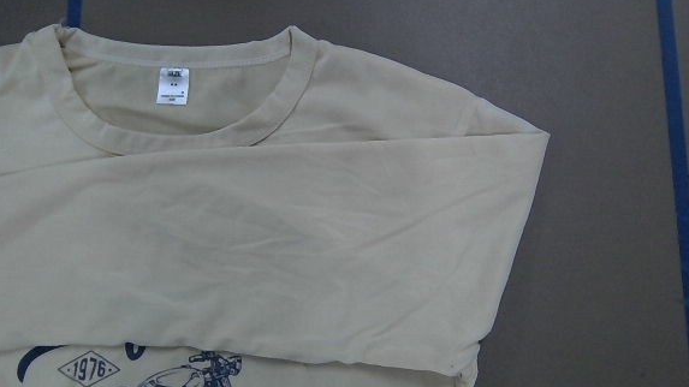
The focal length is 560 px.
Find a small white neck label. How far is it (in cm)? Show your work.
Pixel: (172, 78)
Edges: (171, 103), (175, 67)
Size in pixels = √((175 − 171)² + (103 − 67)²) = 36 px
Actual size ≈ 2.5 cm
Depth = focal length × actual size / size in pixels = 560 × 2.5 / 36 = 38.9 cm
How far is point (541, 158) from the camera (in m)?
0.349
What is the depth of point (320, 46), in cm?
37.1
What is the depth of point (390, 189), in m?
0.356
